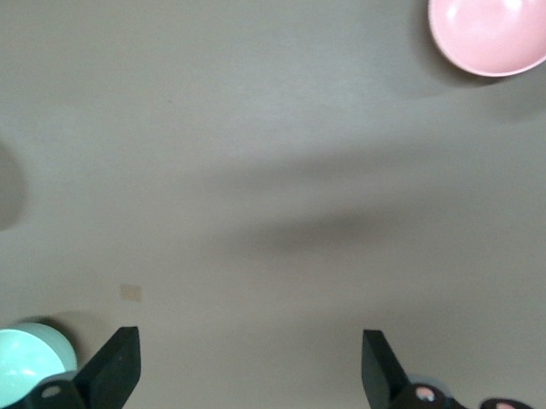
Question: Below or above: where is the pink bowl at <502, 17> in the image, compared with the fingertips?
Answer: above

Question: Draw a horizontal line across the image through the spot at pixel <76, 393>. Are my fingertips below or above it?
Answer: above

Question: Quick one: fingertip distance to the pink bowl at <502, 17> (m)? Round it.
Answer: 0.41

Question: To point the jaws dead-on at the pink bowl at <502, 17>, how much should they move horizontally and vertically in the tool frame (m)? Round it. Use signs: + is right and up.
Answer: [0.24, 0.22]

